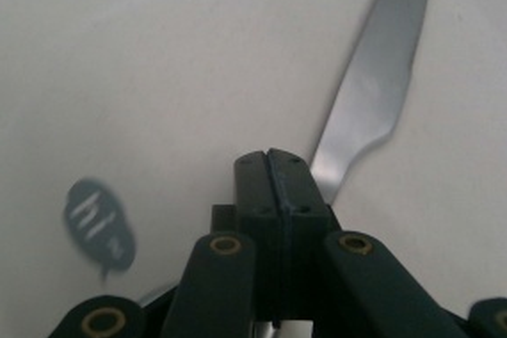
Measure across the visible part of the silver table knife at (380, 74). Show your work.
Actual span ≈ 2.1 cm
Edges: (349, 63), (408, 85)
Span in the image = √((408 − 349)² + (85 − 63)²) = 63 px
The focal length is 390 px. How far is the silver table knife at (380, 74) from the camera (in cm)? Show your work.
Depth = focal length × actual span / span in the image = 390 × 2.1 / 63 = 13.0 cm
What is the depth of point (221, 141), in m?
0.13
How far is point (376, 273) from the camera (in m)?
0.06
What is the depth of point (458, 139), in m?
0.12
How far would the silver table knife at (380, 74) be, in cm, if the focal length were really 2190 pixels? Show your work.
Depth = focal length × actual span / span in the image = 2190 × 2.1 / 63 = 73.0 cm
